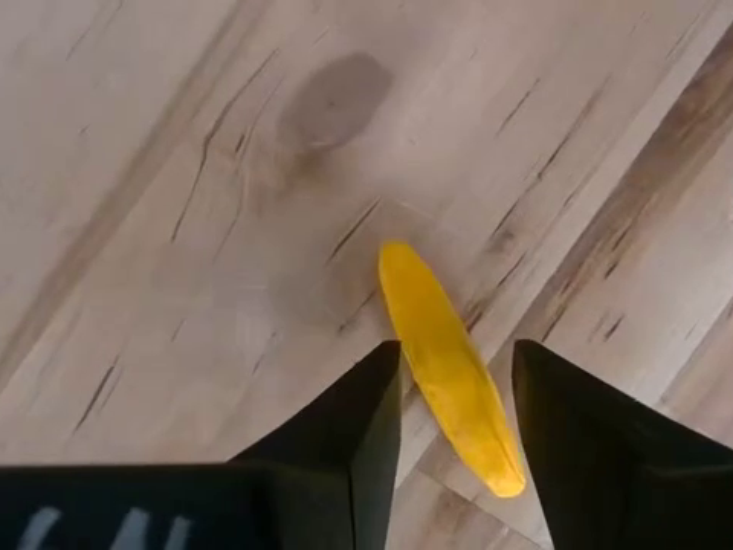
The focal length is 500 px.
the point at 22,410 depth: 12.0cm
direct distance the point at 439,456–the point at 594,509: 6.1cm
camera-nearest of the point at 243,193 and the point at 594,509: the point at 594,509
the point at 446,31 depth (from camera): 11.4cm
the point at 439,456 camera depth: 12.3cm
